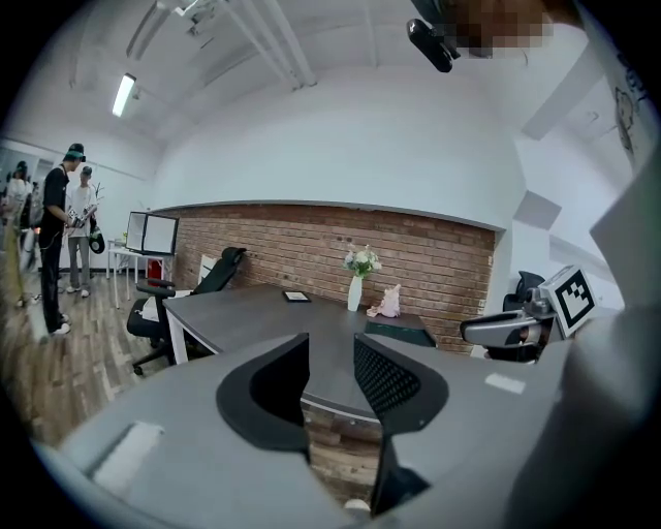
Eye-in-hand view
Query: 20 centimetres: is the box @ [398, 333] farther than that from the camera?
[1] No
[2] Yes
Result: 2
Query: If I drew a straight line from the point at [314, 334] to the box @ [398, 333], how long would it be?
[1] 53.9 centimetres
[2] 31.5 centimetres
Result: 2
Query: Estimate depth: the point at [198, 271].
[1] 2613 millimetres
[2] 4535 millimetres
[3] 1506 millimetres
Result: 3
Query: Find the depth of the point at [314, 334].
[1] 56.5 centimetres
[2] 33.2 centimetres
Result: 1
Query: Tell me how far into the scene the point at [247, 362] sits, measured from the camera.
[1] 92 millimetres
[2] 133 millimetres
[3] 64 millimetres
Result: 3
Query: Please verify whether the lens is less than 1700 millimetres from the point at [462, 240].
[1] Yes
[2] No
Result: 1
